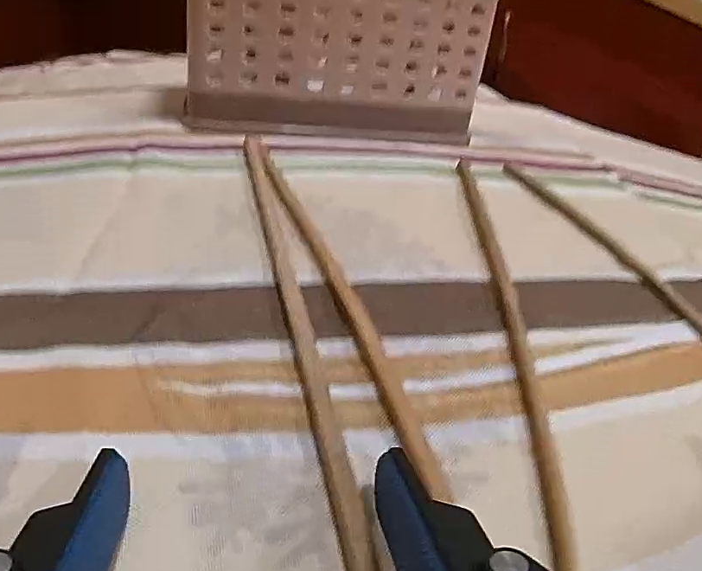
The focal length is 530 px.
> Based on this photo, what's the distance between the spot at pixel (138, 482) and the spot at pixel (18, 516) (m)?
0.032 m
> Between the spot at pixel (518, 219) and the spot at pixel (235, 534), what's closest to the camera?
It looks like the spot at pixel (235, 534) is nearer.
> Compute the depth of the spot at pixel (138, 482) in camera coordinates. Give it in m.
It's about 0.116 m away.
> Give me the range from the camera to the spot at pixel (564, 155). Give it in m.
The camera is 0.358 m from the spot at pixel (564, 155).
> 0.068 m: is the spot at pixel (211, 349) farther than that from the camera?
yes
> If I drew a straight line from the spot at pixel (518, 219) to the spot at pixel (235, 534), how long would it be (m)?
~0.210 m
